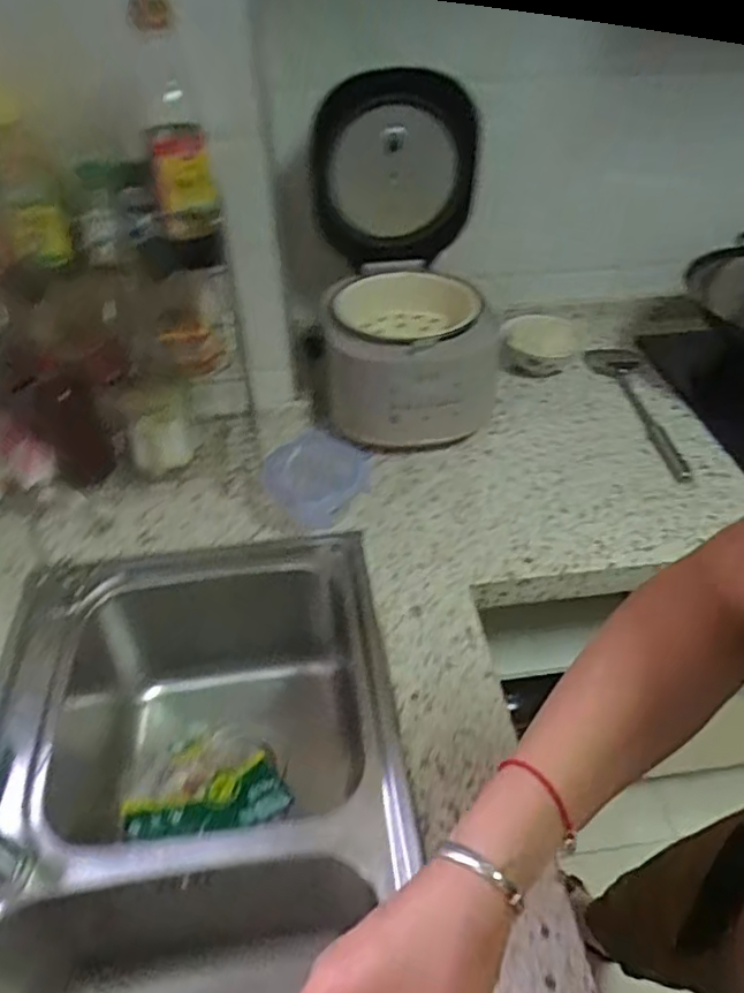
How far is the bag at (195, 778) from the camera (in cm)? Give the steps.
Edges: (119, 815), (290, 790)
Real size ~ 20.4 cm
Size in the image = sqrt((290 - 119)**2 + (815 - 790)**2) = 173 px
Focal length ~ 660 px
Distance = focal length * real size / size in the image = 660 * 20.4 / 173 = 77.8 cm
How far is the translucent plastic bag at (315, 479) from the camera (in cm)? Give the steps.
Edges: (352, 445), (288, 517)
Real size ~ 12.8 cm
Size in the image = sqrt((352 - 288)**2 + (517 - 445)**2) = 96 px
Distance = focal length * real size / size in the image = 660 * 12.8 / 96 = 88.0 cm
